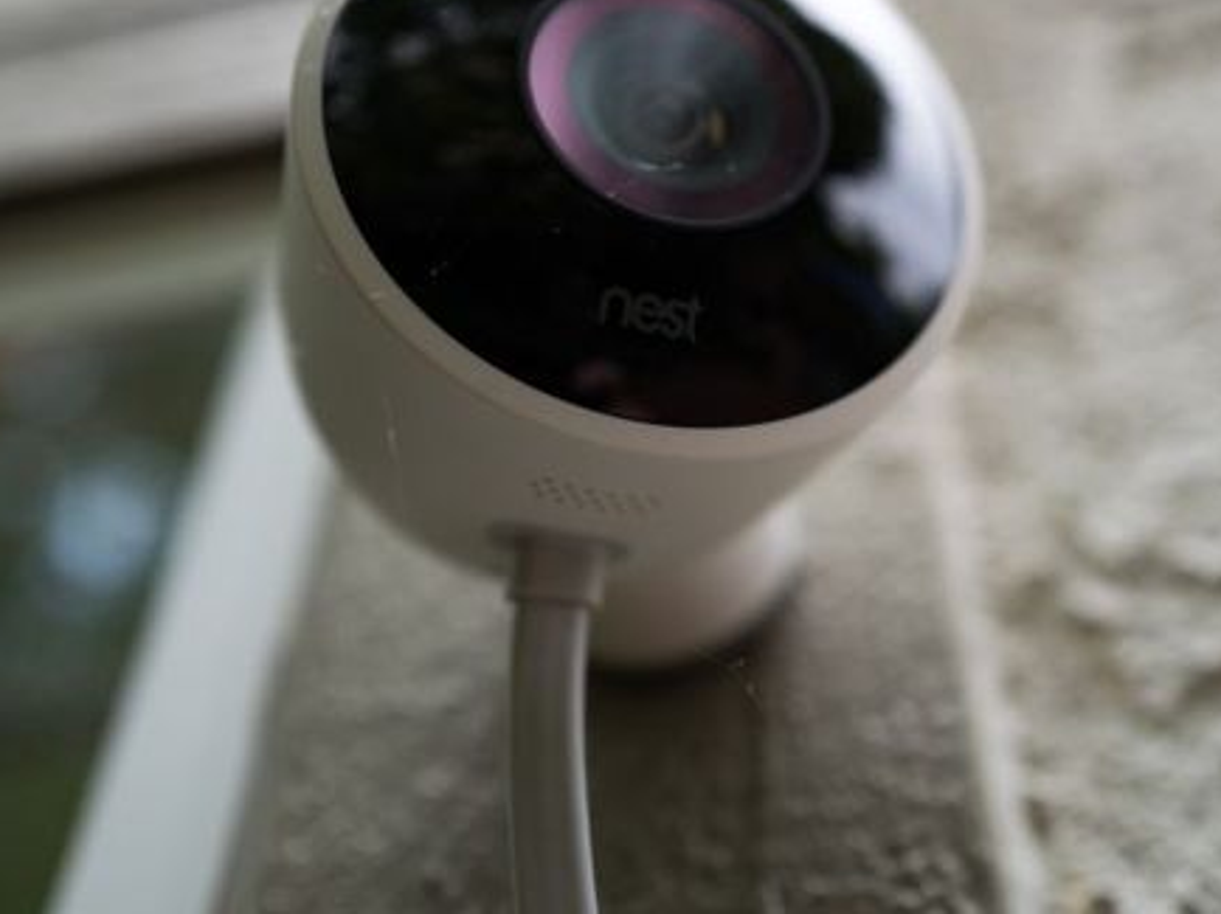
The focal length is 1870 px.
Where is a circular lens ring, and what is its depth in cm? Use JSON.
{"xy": [713, 12], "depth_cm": 20.0}
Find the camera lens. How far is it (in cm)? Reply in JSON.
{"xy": [676, 97], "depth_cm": 19.5}
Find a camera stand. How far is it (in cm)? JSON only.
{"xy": [699, 597], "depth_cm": 22.5}
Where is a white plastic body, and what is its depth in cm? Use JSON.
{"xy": [513, 428], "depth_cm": 17.7}
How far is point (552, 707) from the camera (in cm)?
18.3
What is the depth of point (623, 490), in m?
0.183
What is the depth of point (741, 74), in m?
0.198
